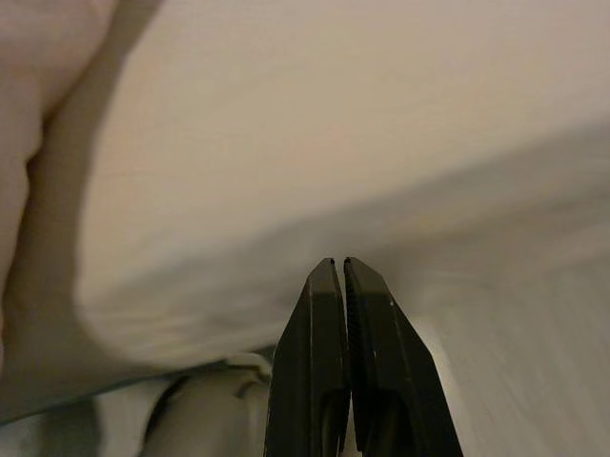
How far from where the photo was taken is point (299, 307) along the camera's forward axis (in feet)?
0.29

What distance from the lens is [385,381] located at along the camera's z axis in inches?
2.59

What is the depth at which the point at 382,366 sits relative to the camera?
68 mm

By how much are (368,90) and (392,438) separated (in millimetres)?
163

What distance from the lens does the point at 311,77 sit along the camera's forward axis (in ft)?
0.65

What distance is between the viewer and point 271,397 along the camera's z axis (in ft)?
0.22

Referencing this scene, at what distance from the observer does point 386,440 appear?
0.219ft

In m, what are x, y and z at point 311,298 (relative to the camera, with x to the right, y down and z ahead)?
(0.001, 0.016, 0.086)

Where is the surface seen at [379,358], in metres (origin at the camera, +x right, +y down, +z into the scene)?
(0.013, 0.024, 0.069)

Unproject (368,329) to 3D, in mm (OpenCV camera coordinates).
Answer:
(12, 21, 76)

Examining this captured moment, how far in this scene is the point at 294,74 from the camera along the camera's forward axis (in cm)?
19.9

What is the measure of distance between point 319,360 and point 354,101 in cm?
15.0

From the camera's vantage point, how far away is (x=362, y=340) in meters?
0.07

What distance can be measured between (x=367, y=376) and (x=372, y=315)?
1.3 centimetres

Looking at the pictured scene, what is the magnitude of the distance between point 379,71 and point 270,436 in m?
0.17

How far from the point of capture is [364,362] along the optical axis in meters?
0.07
